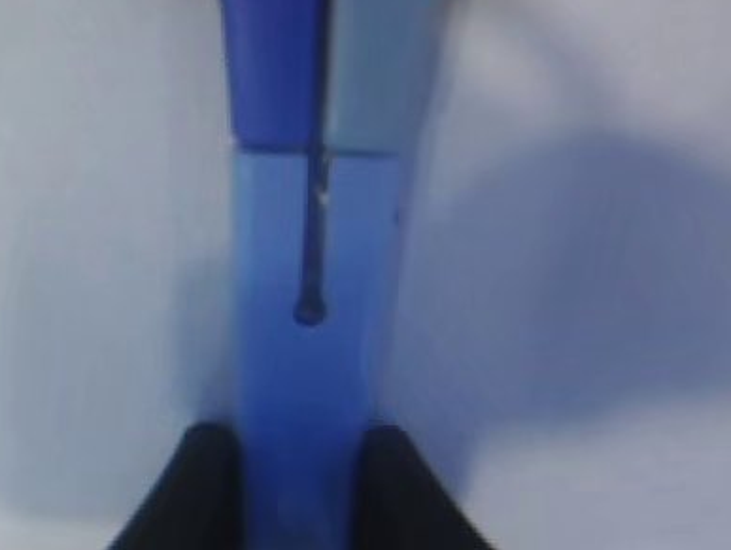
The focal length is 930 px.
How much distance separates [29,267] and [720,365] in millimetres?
84

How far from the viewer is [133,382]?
0.117 m

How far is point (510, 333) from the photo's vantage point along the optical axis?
115 mm

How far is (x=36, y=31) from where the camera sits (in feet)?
0.329

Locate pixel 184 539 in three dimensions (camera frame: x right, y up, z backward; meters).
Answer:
(-0.017, -0.025, -0.089)

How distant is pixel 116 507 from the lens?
0.124 m

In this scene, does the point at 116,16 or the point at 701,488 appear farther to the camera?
the point at 701,488

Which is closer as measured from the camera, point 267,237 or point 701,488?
point 267,237

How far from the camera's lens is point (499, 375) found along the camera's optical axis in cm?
11.7

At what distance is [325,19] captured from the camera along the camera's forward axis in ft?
0.298

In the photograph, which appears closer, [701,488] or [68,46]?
[68,46]

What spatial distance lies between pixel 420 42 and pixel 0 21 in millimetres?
46

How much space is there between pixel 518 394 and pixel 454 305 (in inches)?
0.57

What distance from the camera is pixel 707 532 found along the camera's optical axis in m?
0.126

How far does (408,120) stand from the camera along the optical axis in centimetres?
9.8

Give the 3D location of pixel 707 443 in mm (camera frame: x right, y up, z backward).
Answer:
(42, -21, -121)

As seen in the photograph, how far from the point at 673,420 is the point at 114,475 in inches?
2.82

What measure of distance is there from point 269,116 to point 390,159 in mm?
14

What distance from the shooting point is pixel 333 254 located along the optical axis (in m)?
0.101

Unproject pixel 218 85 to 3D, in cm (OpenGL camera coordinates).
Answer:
(-1.7, 2.1, -10.3)
